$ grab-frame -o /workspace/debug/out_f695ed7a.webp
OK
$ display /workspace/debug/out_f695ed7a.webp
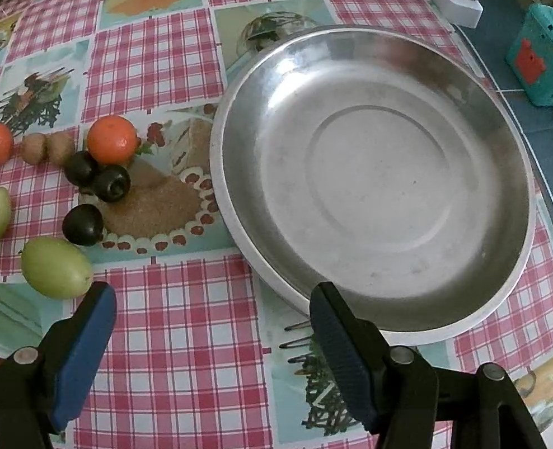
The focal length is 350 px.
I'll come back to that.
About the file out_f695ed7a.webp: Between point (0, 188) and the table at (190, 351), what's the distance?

7.2 inches

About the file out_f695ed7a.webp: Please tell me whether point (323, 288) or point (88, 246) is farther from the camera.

point (88, 246)

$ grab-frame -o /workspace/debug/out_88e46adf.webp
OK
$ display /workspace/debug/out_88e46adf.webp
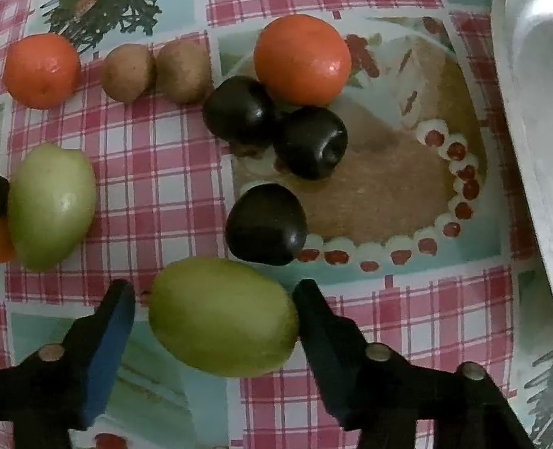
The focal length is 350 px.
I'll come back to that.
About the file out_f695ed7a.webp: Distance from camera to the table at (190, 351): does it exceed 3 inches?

yes

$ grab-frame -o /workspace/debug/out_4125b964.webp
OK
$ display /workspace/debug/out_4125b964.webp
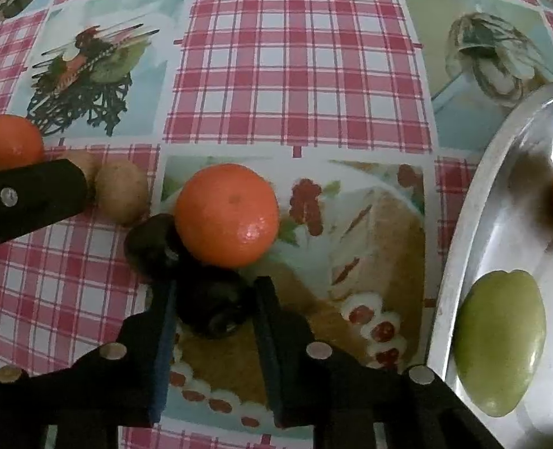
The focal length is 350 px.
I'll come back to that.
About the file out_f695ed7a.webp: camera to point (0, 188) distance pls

7.5 inches

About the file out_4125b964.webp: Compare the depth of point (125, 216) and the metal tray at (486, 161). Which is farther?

point (125, 216)

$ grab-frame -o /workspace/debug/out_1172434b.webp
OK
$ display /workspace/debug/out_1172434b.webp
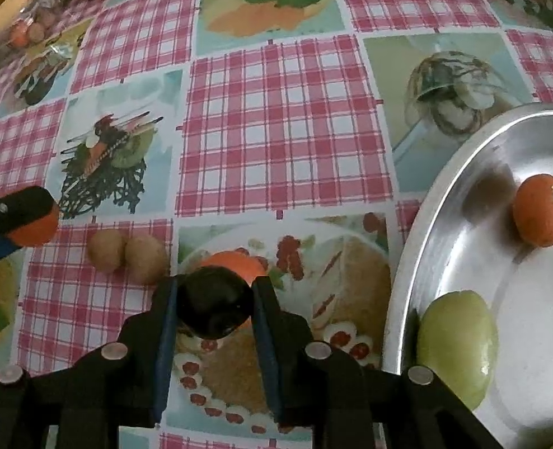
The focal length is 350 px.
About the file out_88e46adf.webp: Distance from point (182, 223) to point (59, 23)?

5.8 inches

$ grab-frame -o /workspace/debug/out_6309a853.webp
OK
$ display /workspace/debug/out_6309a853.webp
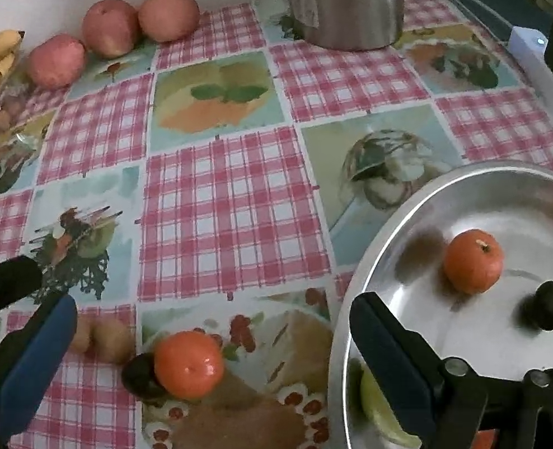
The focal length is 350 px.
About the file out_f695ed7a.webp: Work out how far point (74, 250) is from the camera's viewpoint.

7.1 inches

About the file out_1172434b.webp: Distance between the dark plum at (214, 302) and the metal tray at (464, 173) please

4.7 inches

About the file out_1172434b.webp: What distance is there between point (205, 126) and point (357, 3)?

6.0 inches

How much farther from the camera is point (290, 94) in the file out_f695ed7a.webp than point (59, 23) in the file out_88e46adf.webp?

3.9 inches

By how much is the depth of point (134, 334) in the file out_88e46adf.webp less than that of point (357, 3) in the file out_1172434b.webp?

3.4 inches

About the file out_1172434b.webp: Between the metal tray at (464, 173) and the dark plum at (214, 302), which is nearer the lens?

the dark plum

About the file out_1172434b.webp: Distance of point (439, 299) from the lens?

5.2 inches

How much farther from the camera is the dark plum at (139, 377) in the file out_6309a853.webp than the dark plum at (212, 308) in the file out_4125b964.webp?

2.0 inches

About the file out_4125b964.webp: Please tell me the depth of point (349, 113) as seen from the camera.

5.7 inches

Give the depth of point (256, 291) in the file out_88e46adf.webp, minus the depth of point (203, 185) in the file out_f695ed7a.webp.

-4.8 inches

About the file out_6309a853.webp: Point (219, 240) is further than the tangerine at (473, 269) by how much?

2.2 inches

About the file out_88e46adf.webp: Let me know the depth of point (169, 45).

4.7 inches

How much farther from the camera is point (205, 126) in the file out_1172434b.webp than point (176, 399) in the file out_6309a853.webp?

1.4 inches

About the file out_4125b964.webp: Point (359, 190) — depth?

5.4 inches

